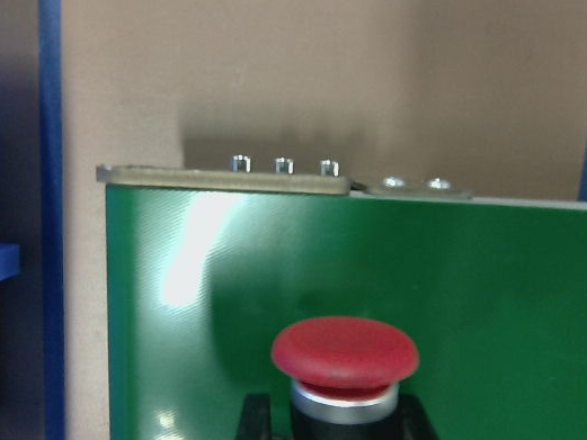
depth to the spot at 91,387: 25.1 cm
camera range to the spot at 394,212: 16.8 cm
the spot at 549,217 depth value: 16.7 cm
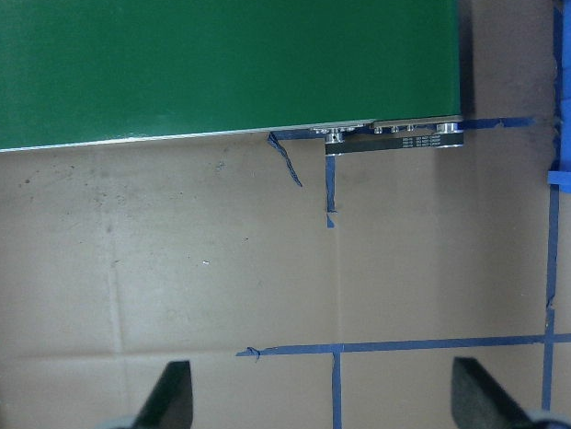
depth to the spot at 428,93: 37.5 cm
camera range to the spot at 89,133: 38.7 cm
the spot at 8,225 depth value: 47.2 cm
